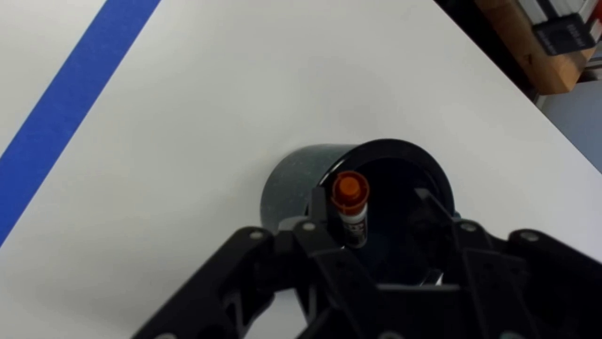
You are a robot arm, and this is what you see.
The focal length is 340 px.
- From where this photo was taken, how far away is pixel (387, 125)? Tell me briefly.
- It's 29.5 centimetres away.
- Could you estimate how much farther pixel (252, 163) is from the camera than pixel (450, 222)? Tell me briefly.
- I'd say 12.4 centimetres.
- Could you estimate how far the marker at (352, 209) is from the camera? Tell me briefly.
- I'd say 15.9 centimetres.
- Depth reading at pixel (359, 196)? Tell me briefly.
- 15.8 centimetres or so.
